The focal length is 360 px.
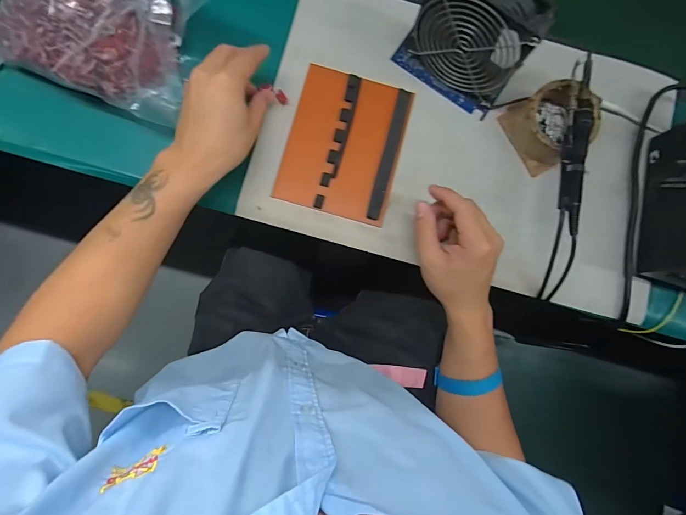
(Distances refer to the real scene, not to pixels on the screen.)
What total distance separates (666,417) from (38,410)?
3.166 ft

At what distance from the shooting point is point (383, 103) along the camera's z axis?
438mm

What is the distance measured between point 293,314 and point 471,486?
352 mm

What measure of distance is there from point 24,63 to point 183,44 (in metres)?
0.16

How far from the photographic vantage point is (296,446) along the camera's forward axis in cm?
27.2

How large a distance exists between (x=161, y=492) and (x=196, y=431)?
0.05 meters

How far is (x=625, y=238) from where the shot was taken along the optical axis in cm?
43.3

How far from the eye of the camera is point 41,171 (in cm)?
123.6

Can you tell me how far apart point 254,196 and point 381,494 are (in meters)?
0.31

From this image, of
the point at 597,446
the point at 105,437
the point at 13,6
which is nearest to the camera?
the point at 105,437

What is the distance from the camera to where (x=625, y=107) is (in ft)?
1.50

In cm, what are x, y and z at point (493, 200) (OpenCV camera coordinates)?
(18.8, -7.1, 45.4)

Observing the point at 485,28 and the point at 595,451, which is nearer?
the point at 485,28

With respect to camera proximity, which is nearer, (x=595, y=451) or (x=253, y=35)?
(x=253, y=35)

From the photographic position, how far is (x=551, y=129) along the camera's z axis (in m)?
0.44

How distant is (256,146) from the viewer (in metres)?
0.42

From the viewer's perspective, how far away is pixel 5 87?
0.41 m

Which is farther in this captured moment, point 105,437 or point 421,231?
point 421,231

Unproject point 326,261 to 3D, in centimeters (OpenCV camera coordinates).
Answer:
(-5.1, 1.2, 110.1)

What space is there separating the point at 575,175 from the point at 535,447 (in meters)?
0.84

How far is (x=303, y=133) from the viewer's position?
42.6 cm

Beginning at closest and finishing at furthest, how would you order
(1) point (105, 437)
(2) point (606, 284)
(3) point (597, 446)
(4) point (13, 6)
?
1. (1) point (105, 437)
2. (4) point (13, 6)
3. (2) point (606, 284)
4. (3) point (597, 446)

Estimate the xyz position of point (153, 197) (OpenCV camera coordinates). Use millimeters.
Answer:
(-171, -54, 329)
